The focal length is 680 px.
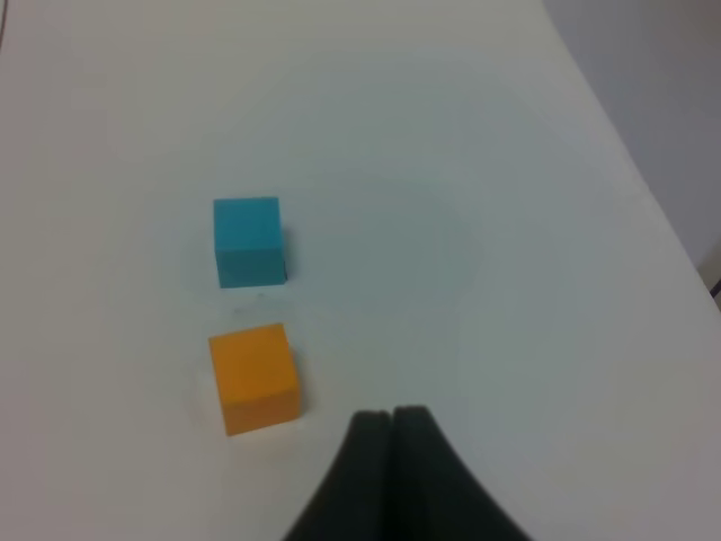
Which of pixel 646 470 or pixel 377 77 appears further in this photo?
pixel 377 77

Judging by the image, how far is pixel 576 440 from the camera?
0.394 metres

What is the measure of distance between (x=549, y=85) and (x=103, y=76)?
37.3 centimetres

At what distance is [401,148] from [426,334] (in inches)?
6.76

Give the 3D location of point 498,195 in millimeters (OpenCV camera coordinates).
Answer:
(101, -57, 512)

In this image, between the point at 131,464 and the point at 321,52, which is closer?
the point at 131,464

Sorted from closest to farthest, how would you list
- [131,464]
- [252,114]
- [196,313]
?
[131,464], [196,313], [252,114]

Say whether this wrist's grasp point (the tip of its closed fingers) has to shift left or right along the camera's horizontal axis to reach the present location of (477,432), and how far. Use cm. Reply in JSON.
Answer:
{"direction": "right", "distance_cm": 6.2}

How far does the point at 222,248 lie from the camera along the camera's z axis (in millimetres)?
407

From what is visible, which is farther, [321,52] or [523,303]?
[321,52]

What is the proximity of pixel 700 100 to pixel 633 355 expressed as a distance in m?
0.201

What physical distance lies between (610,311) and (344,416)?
19.3cm

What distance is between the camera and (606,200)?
519 mm

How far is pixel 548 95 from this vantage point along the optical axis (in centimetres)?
59.2

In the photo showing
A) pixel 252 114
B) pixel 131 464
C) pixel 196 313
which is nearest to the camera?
pixel 131 464

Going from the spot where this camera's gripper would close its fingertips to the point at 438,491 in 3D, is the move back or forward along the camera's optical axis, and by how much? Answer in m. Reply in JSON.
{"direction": "back", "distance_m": 0.032}

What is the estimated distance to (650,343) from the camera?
1.446 ft

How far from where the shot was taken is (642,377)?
0.424 metres

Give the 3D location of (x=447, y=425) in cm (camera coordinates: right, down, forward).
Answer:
(4.8, 8.8, 39.3)

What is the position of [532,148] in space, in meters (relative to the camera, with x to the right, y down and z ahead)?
(0.135, -0.098, 0.549)

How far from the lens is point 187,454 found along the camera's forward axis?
1.211ft

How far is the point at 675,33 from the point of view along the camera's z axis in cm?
51.2

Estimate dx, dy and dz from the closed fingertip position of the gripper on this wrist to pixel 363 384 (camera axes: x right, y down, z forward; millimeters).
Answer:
(-2, 37, 284)

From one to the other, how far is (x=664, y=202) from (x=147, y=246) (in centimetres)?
39.9

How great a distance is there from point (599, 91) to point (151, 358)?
1.474ft

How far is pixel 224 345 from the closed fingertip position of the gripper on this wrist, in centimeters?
25.5

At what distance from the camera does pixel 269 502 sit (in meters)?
0.358
